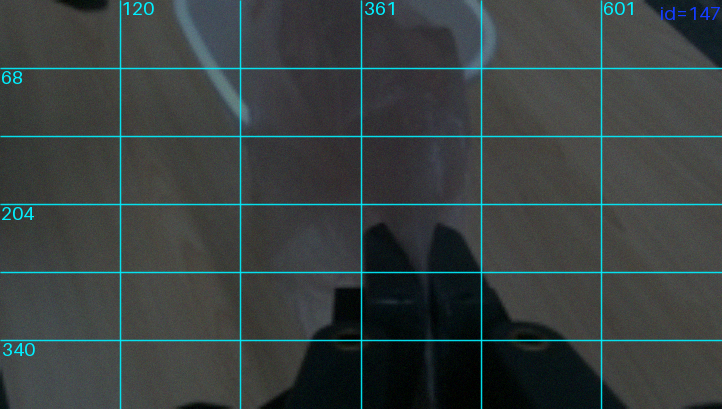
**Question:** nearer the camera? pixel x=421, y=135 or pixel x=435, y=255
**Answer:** Pixel x=435, y=255

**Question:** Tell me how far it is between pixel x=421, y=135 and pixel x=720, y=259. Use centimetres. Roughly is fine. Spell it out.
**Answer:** Thirty-three centimetres

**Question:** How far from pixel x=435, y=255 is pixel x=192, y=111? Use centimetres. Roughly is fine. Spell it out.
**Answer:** Thirty-five centimetres

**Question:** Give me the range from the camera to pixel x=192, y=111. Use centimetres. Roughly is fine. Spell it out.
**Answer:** Thirty-nine centimetres

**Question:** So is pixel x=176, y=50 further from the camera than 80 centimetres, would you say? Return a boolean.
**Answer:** False

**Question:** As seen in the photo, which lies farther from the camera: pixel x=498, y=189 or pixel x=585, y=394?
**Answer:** Pixel x=498, y=189

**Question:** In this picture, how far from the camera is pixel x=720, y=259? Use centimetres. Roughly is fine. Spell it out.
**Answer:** Thirty-four centimetres

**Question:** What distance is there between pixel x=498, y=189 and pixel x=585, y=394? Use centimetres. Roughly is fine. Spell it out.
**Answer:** Thirty-two centimetres

